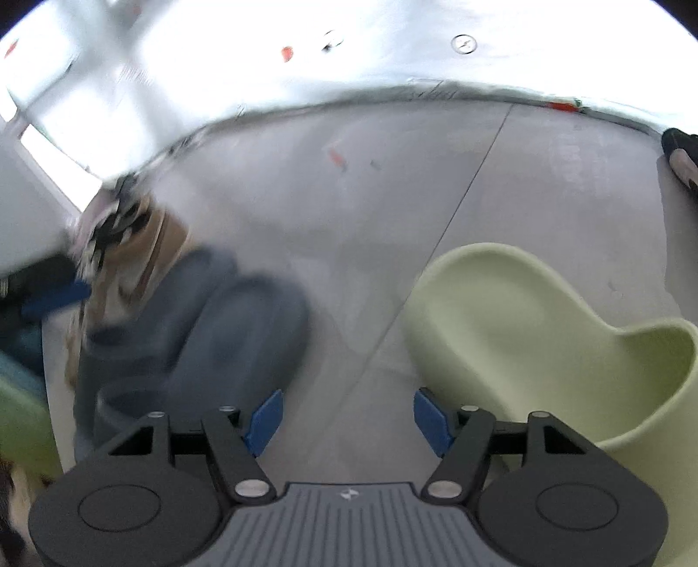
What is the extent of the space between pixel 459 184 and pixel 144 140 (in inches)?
35.49

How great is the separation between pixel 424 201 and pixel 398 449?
0.198 m

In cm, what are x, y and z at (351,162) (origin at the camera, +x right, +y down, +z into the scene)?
(0.4, -17.1, 33.9)

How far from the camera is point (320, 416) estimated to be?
0.617ft

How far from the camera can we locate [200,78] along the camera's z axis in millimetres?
570

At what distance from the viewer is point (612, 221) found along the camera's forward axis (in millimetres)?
184

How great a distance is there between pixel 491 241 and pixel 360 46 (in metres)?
0.370

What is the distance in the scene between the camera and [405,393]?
178mm

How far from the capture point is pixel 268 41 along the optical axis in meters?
0.411

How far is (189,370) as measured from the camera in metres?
0.206

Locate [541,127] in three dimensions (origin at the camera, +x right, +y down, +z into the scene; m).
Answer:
(0.215, -0.208, 0.272)

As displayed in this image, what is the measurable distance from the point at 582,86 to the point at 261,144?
490mm

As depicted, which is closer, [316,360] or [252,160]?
[316,360]

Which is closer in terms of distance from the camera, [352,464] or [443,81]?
[352,464]

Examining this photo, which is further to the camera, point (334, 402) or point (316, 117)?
point (316, 117)

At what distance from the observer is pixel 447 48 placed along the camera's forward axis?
0.981ft

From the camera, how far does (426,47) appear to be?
0.312m

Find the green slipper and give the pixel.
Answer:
(537, 332)
